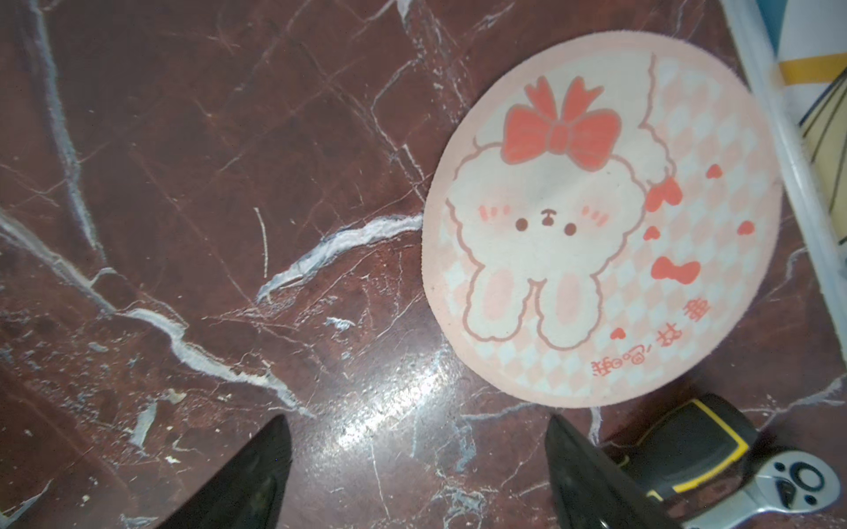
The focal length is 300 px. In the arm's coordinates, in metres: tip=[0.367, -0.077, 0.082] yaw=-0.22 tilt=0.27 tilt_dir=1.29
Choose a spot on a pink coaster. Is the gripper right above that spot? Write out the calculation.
Pink coaster: at (601, 215)
Spot straight below the gripper: (415, 332)
Gap right in the image ~ 0.093 m
Gap up in the image ~ 0.061 m
Image right, in the arm's axes = (cos(yaw), sin(yaw)) = (cos(-0.22), sin(-0.22)) = (0.976, -0.218)
Image up, in the arm's axes = (-sin(yaw), cos(yaw)) = (0.218, 0.976)
Move = gap right * image right + gap up * image up = 0.093 * (0.976, -0.218) + 0.061 * (0.218, 0.976) = (0.104, 0.039) m
New position = tip + move = (0.367, -0.077) + (0.104, 0.039) = (0.471, -0.038) m
Length of the move = sqrt(0.104**2 + 0.039**2) = 0.111 m
Lined up (within 0.02 m)? 0.111 >= 0.02, so no
